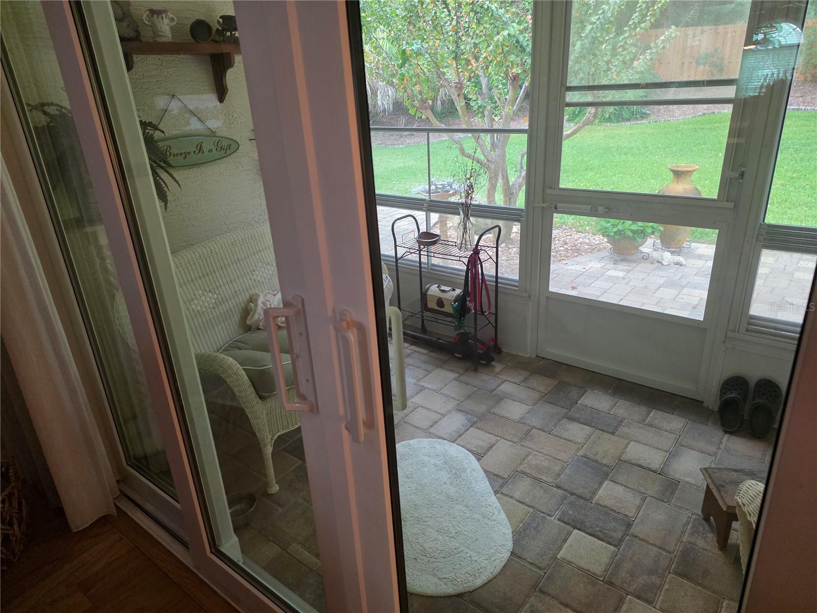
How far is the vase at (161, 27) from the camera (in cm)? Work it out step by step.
Edges: (143, 20), (176, 20)
Actual size: about 14.9 cm
Size in the image = 176 - 143 = 33 px
Focal length: about 540 px
Distance from the camera = focal length * actual size / size in the image = 540 * 14.9 / 33 = 243.8 cm
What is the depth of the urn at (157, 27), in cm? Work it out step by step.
Edges: (143, 20), (176, 20)
Actual size: about 14.9 cm
Size in the image = 176 - 143 = 33 px
Distance from the camera = focal length * actual size / size in the image = 540 * 14.9 / 33 = 243.8 cm
